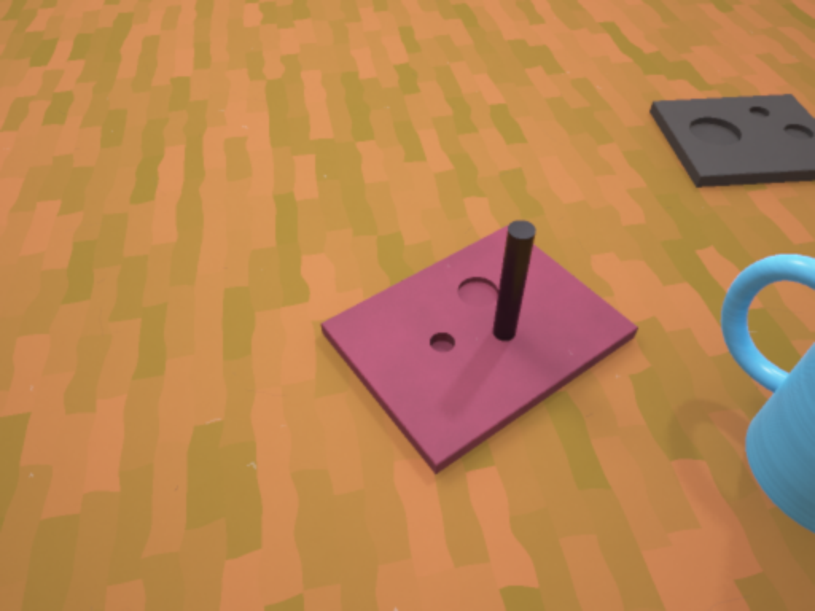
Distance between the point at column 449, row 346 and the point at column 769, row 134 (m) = 0.271
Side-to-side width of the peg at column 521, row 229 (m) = 0.011
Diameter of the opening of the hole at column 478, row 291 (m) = 0.021
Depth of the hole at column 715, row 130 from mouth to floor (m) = 0.005
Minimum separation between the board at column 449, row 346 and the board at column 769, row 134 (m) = 0.122
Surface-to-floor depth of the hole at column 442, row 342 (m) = 0.007
